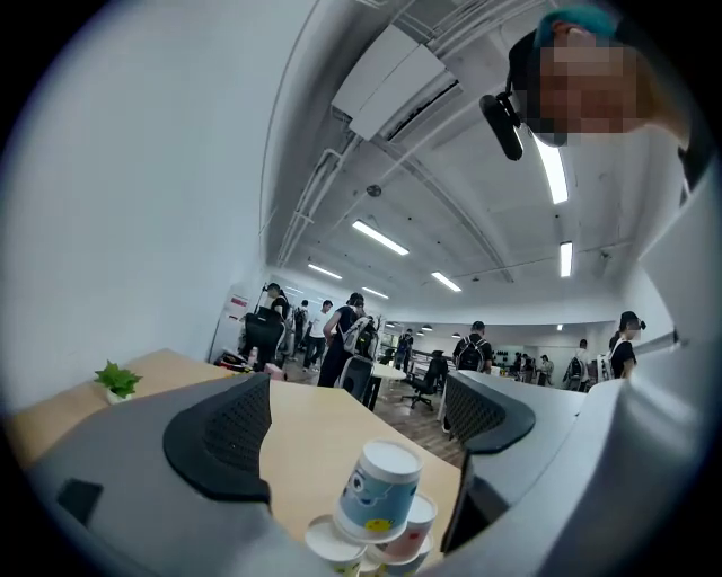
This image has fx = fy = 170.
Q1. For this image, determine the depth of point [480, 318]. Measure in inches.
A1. 176 inches.

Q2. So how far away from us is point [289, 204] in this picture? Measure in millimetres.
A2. It's roughly 3276 millimetres from the lens.

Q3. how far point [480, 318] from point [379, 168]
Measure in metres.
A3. It comes to 4.81 metres.

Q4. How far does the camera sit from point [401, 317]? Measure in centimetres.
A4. Roughly 551 centimetres.

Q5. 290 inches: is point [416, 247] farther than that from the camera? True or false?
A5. False.

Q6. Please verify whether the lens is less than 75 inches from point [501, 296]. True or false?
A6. False.

